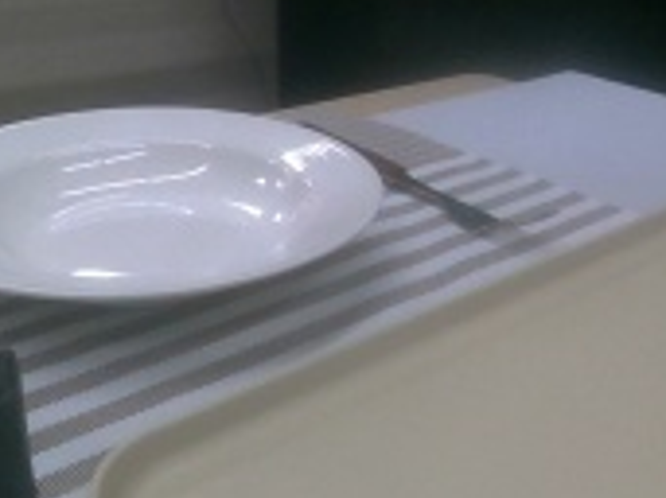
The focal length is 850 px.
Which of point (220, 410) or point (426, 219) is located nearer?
point (220, 410)

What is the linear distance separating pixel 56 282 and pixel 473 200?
0.236 metres

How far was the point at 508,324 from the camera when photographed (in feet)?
1.095

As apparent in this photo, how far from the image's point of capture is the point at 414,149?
0.537 m

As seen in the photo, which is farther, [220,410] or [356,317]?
[356,317]

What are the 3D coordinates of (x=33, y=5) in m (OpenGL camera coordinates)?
(-0.531, 0.429, -1.540)

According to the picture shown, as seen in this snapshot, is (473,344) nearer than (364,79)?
Yes

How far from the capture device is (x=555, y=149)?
549mm

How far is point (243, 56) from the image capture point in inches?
74.10

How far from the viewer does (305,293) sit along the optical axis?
35.6 centimetres

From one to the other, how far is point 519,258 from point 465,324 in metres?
0.079

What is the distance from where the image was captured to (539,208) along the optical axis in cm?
45.5

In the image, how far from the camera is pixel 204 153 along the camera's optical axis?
443 mm

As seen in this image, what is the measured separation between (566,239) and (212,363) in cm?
20.0

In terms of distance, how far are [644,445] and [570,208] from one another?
8.26 inches

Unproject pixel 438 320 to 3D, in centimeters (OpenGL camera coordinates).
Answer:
(4.1, -2.8, -32.4)

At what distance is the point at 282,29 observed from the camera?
1583mm
